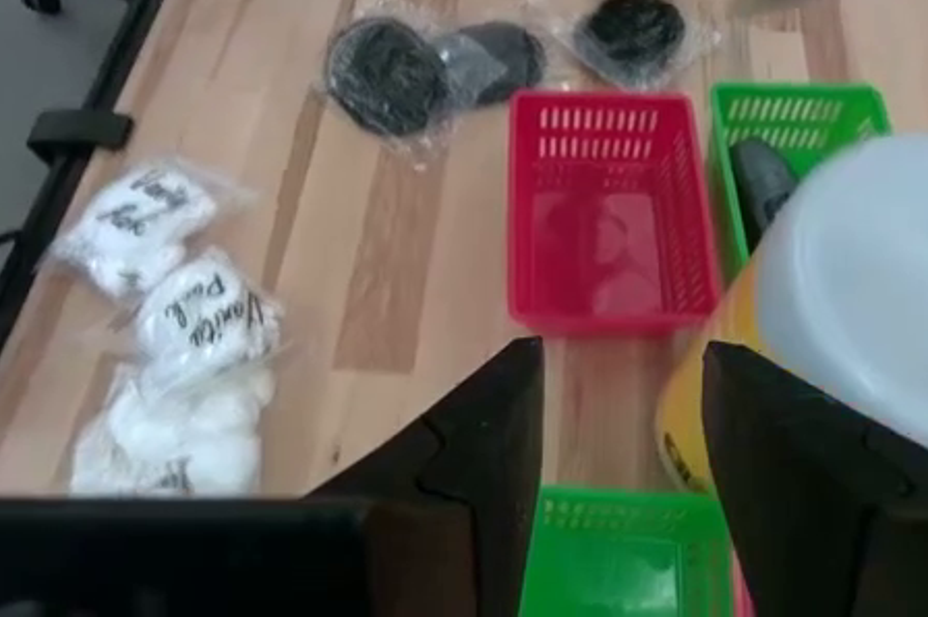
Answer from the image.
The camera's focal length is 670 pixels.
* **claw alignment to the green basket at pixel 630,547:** 1.0 inches to the right, 8.5 inches down
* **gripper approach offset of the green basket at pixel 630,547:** 7.0 inches
